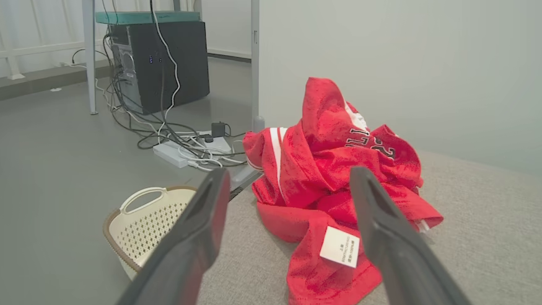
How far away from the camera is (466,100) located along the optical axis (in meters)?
0.695

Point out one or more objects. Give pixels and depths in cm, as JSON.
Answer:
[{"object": "garment", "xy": [328, 184], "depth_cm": 30.5}]

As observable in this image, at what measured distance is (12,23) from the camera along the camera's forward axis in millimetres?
2004

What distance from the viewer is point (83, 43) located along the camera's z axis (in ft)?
7.943

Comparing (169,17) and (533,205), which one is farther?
(169,17)

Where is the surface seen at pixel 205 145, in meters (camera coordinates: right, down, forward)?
(-0.278, -0.027, 1.342)

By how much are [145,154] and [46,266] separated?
2.016 ft

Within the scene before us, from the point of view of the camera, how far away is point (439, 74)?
0.706m

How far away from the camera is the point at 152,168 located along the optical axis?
4.032ft

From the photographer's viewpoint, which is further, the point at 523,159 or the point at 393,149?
the point at 523,159

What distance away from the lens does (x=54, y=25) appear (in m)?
2.231

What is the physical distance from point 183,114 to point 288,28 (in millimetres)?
1108

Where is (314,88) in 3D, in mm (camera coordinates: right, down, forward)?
(46, -68, 320)

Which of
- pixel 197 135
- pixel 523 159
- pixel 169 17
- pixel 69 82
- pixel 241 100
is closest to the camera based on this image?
pixel 523 159

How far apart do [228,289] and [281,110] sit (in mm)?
755

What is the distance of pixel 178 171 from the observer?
1.211 m

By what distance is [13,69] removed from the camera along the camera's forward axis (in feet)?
6.674

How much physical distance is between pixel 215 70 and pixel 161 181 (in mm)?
1996
